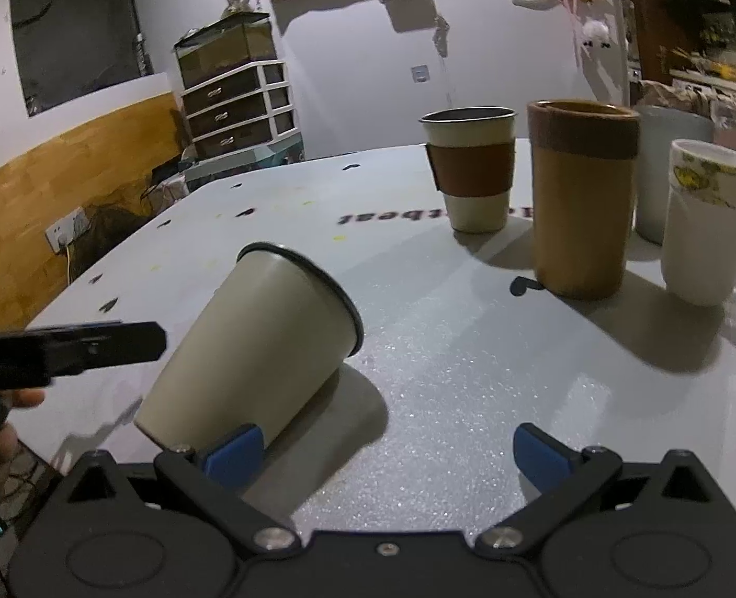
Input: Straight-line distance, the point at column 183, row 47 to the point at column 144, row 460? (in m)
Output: 1.386 m
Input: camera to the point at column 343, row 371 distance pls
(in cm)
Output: 21.6 cm
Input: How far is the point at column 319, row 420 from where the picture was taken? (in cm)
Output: 18.9 cm
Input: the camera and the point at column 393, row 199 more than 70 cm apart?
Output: No
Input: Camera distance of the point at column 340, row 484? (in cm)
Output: 15.5 cm
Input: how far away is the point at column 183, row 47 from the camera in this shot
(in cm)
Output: 103.0 cm
